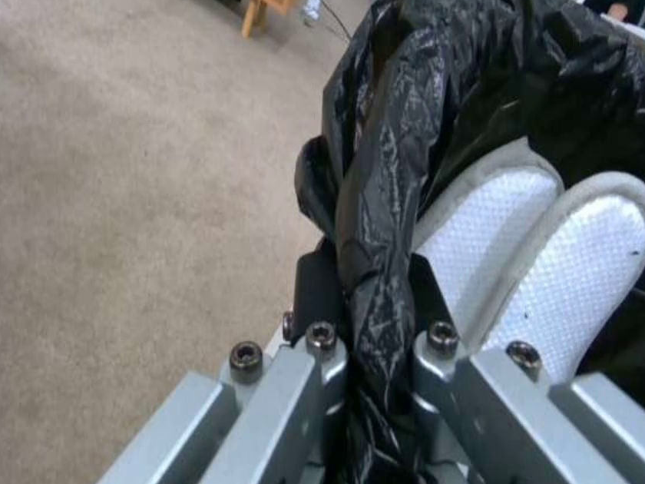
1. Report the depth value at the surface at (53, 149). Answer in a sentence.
From where the picture was taken, the surface at (53, 149) is about 76.7 cm away.
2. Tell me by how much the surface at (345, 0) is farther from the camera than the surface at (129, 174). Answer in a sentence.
Behind the surface at (129, 174), at a greater camera distance, sits the surface at (345, 0), by 234.5 cm.
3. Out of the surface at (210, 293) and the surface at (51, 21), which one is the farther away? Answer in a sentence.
Comparing how far the surface at (210, 293) and the surface at (51, 21) are from the camera, the farther is the surface at (51, 21).
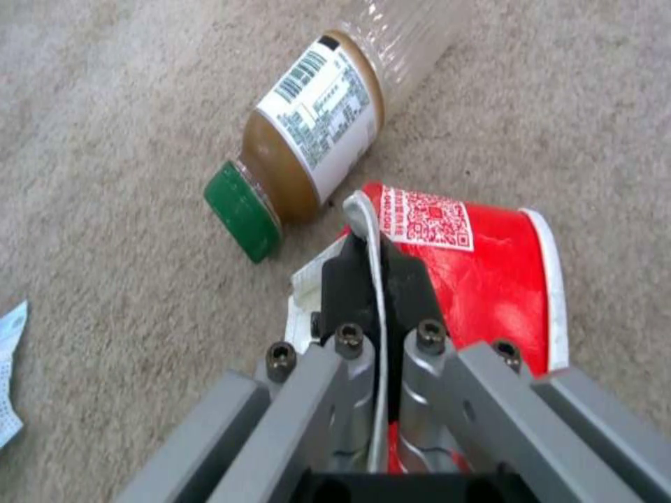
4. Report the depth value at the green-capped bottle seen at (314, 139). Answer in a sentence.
From where the picture was taken, the green-capped bottle seen at (314, 139) is about 15.9 cm away.
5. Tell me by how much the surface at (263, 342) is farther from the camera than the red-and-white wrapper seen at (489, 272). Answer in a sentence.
Behind the red-and-white wrapper seen at (489, 272), at a greater camera distance, sits the surface at (263, 342), by 4.1 cm.
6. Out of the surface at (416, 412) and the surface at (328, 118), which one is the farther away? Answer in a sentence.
Comparing how far the surface at (416, 412) and the surface at (328, 118) are from the camera, the farther is the surface at (328, 118).
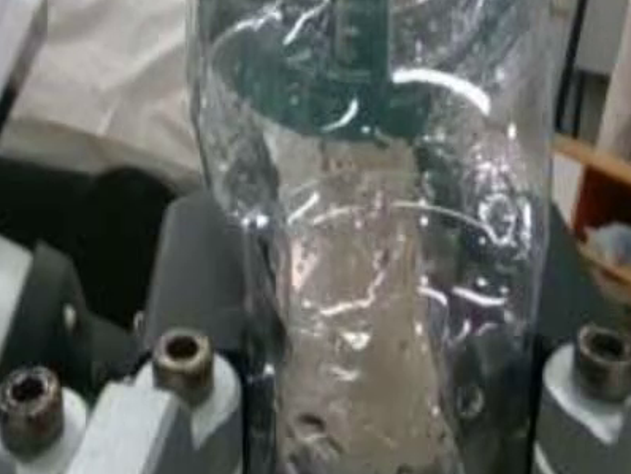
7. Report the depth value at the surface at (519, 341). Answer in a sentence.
From where the picture was taken, the surface at (519, 341) is about 9.7 cm away.
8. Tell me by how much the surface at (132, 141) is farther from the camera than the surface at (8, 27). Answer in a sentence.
Behind the surface at (8, 27), at a greater camera distance, sits the surface at (132, 141), by 71.4 cm.
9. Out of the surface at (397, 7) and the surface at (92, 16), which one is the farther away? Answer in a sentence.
Comparing how far the surface at (397, 7) and the surface at (92, 16) are from the camera, the farther is the surface at (92, 16).
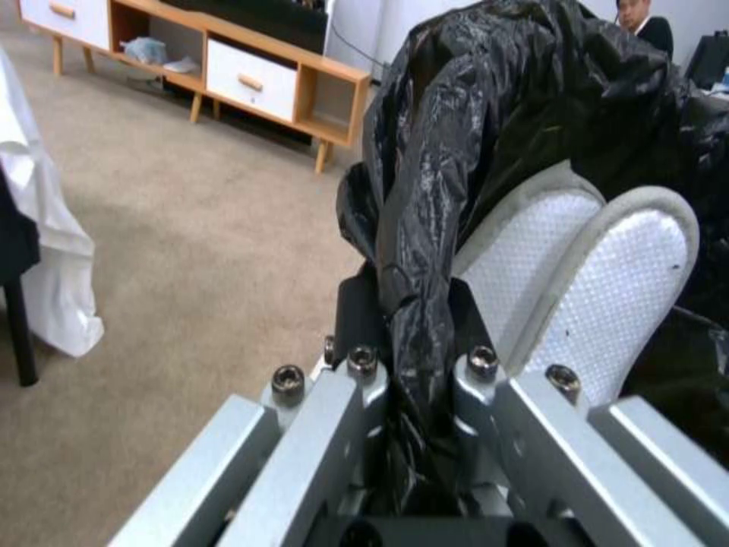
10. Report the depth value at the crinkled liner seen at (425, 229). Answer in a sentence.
From where the picture was taken, the crinkled liner seen at (425, 229) is about 10.3 cm away.
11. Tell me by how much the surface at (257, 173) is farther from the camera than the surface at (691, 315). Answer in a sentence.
Behind the surface at (691, 315), at a greater camera distance, sits the surface at (257, 173), by 149.5 cm.
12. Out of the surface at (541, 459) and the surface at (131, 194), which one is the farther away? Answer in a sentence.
Comparing how far the surface at (541, 459) and the surface at (131, 194) are from the camera, the farther is the surface at (131, 194).
